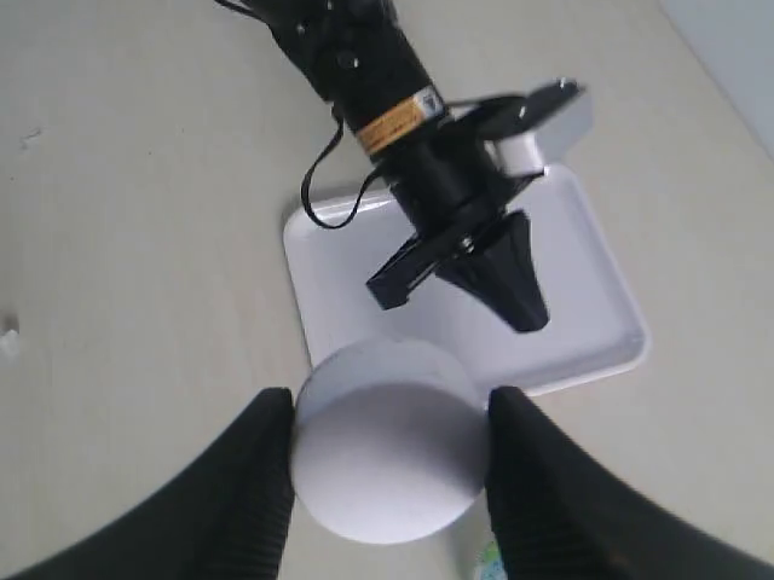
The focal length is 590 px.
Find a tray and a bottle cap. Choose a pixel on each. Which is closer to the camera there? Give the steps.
Tray: at (593, 302), depth ≈ 48.5 cm
Bottle cap: at (387, 442), depth ≈ 9.8 cm
Comparison: 9.8 < 48.5
Closer to the camera: bottle cap
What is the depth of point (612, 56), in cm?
59.0
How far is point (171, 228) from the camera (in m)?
0.494
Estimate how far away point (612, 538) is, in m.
0.069
